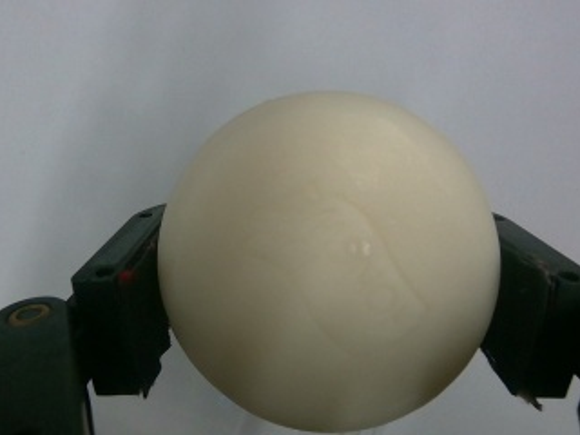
> Where along the depth axis is pixel (405, 158), counting from the camera, in centimetres?
roughly 6.9 cm
> Estimate depth: the smooth cream ball seen at (327, 263). [centimetres]
roughly 6.7 cm
